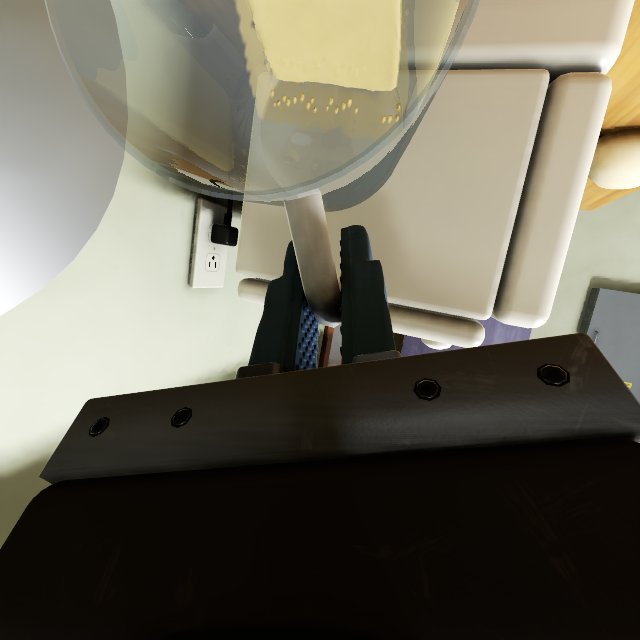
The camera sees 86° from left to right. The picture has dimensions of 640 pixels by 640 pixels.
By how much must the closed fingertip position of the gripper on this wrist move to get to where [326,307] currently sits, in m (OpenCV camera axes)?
(-0.003, 0.027, -0.040)

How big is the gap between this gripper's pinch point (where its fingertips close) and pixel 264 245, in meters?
0.175

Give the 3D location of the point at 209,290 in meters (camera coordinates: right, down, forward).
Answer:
(-0.161, -0.043, 0.496)

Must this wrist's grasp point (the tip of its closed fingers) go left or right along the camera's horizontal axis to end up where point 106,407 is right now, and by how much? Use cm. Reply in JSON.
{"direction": "left", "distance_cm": 5.5}

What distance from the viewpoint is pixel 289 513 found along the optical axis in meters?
0.052

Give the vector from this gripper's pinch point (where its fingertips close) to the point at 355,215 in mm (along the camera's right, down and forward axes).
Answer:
(25, -56, 133)

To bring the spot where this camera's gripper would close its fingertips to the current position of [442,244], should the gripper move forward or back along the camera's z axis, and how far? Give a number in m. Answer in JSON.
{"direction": "forward", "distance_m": 0.114}

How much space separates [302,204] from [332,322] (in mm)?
41

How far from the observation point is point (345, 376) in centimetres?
6.9

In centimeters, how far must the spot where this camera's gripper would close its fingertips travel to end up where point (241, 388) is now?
9.3

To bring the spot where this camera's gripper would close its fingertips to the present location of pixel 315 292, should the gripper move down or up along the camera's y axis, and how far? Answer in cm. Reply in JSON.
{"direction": "down", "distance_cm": 2.2}

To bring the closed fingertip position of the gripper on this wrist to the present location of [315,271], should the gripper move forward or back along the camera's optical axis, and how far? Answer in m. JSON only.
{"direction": "back", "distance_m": 0.045}

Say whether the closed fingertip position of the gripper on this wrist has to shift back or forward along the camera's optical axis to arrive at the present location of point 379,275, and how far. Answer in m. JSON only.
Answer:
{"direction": "back", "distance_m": 0.040}

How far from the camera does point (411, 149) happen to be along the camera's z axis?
265 mm

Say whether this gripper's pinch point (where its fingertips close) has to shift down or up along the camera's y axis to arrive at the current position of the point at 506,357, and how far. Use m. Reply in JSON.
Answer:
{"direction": "down", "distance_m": 0.038}

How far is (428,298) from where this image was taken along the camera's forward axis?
27.3 centimetres

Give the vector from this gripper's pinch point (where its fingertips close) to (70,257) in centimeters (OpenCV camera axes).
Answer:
(-14.2, -0.4, 3.6)

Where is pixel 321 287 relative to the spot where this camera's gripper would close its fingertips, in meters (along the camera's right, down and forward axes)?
(-0.004, 0.020, -0.043)
